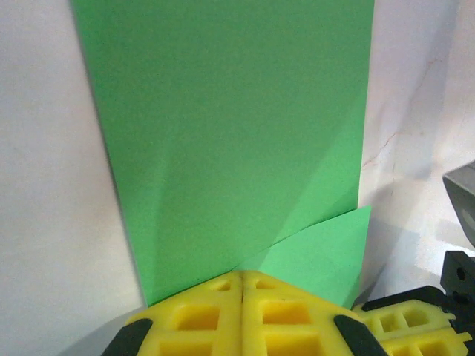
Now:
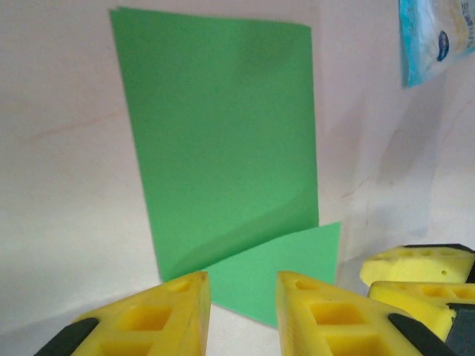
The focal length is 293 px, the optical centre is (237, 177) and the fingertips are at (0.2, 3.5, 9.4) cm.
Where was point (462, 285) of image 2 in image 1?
out of view
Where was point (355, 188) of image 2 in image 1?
[379, 150]
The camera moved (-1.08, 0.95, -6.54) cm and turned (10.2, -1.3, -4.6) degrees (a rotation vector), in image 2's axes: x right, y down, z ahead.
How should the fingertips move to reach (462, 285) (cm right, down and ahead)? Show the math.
Same point in image 1: out of view, so can't triangulate
Depth by eye ≈ 14.2 cm
Right of the camera = (x - centre x) × depth / focal length = (462 - 237) × 14.2 / 293 = 10.9 cm
Down from the camera = (y - centre y) × depth / focal length = (285 - 177) × 14.2 / 293 = 5.2 cm
From the fingertips = (right, down, depth) - fingertips = (10.9, 5.2, 14.2) - (0.2, 3.5, 9.4) = (10.7, 1.7, 4.8) cm
Between the fingers? no
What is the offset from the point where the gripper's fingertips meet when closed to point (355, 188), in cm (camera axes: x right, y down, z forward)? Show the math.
Same point in image 1: (379, 150)
Lens distortion: small
Corrected for the turn = (379, 150) rotated by (-10.2, 1.3, 4.6) degrees = (387, 214)
Shift in x = 387 - 355 = 32 px
Pixels from centre = 387 - 237 = 150 px
Depth = (focal length × move right - pixels from centre × move ahead) / shift = (293 × (-1.08) - 150 × (-6.54)) / 32 = (-316.44 - (-981)) / 32 = 664.56 / 32 = 20.8 cm
Right of the camera = (x - centre x) × depth / focal length = (355 - 237) × 20.8 / 293 = 8.4 cm
Down from the camera = (y - centre y) × depth / focal length = (188 - 177) × 20.8 / 293 = 0.8 cm
From the fingertips = (right, down, depth) - fingertips = (8.4, 0.8, 20.8) - (0.2, 3.5, 9.4) = (8.2, -2.7, 11.4) cm
Between the fingers? no
